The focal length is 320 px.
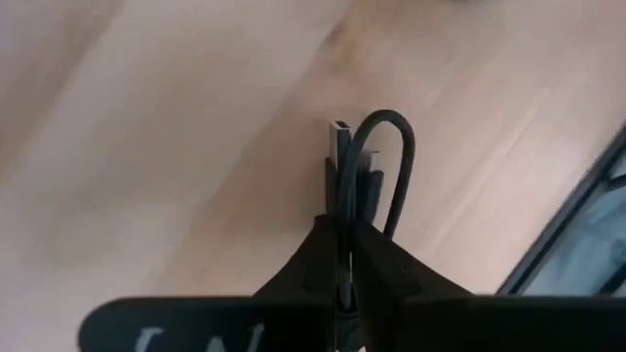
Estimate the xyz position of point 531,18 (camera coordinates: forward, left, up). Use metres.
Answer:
(0.126, -0.087, 0.063)

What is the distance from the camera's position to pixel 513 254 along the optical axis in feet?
0.531

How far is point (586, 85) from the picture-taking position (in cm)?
14.7

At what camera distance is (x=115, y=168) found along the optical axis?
87 millimetres

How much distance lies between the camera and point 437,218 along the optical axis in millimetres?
137

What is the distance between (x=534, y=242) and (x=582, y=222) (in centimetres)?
2.7

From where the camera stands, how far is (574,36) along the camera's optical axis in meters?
0.135

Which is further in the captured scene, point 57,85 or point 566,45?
point 566,45

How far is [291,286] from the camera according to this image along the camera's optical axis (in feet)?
0.203

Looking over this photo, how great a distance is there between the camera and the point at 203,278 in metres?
0.106

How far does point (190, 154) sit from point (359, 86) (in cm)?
5.8

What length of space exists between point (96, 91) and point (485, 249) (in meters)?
0.170

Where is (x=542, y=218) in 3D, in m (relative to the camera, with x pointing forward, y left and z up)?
(0.163, -0.119, -0.022)

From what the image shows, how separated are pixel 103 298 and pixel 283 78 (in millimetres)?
86

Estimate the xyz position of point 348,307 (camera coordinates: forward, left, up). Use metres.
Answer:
(0.100, -0.011, -0.042)

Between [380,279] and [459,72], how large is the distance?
0.090 m

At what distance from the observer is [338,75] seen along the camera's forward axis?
102 mm

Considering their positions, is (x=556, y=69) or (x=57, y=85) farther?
(x=556, y=69)

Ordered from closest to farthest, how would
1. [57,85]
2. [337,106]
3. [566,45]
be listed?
[57,85], [337,106], [566,45]

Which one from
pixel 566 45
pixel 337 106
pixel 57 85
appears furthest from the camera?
pixel 566 45

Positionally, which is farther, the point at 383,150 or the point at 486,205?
the point at 486,205

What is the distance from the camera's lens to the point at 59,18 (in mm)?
74
